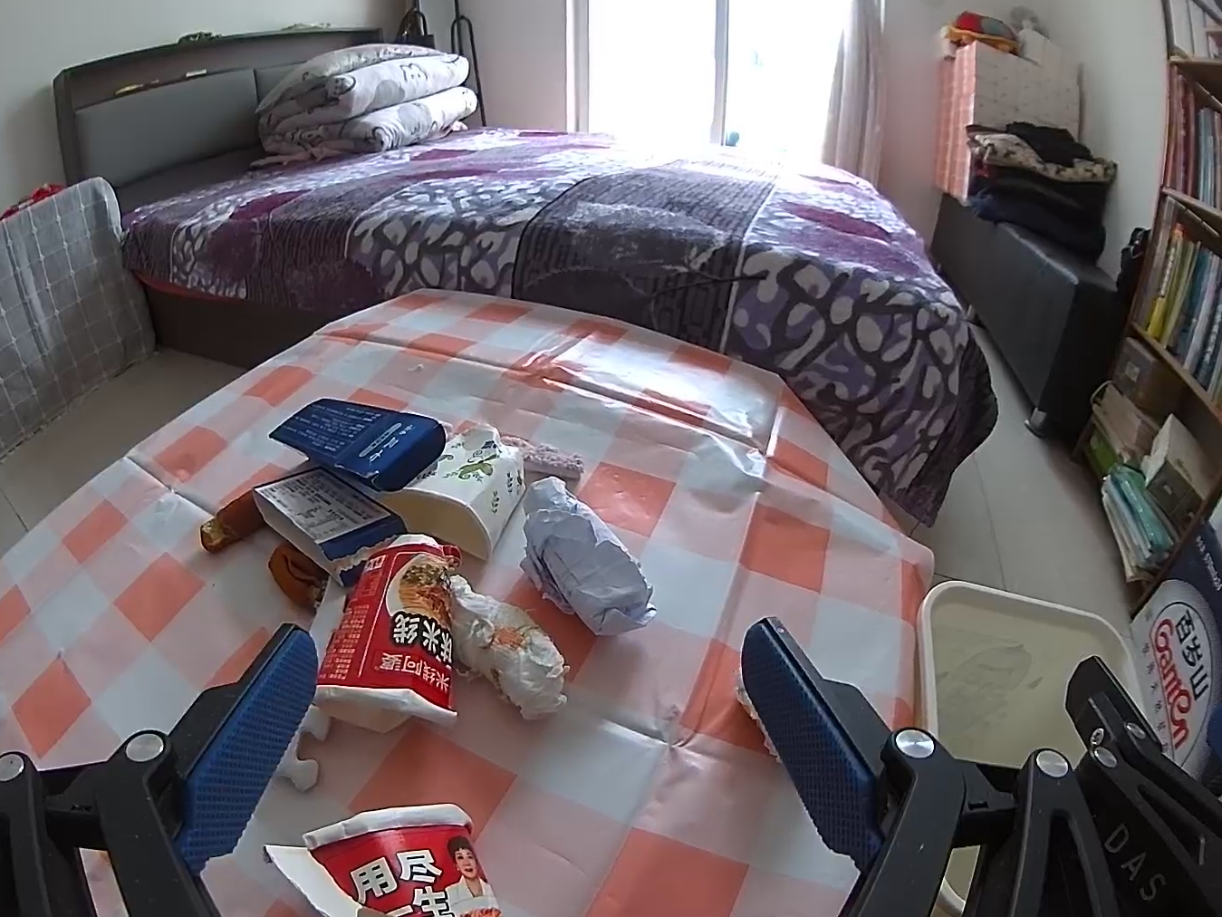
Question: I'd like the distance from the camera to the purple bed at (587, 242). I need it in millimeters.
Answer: In camera coordinates, the purple bed at (587, 242) has a depth of 603 mm.

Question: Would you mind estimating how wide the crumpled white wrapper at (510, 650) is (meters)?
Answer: Measured across, the crumpled white wrapper at (510, 650) comes to 0.037 m.

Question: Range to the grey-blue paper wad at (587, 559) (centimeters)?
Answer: Seen from the camera, the grey-blue paper wad at (587, 559) lies at a depth of 26.9 cm.

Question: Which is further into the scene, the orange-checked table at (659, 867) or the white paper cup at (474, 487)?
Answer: Of the orange-checked table at (659, 867) and the white paper cup at (474, 487), the one farther from the camera is the white paper cup.

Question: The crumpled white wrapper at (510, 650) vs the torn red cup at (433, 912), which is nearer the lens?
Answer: When the crumpled white wrapper at (510, 650) and the torn red cup at (433, 912) are compared by distance to the camera, the closer is the torn red cup.

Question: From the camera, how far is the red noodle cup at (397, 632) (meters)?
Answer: The depth of the red noodle cup at (397, 632) is 0.236 m.

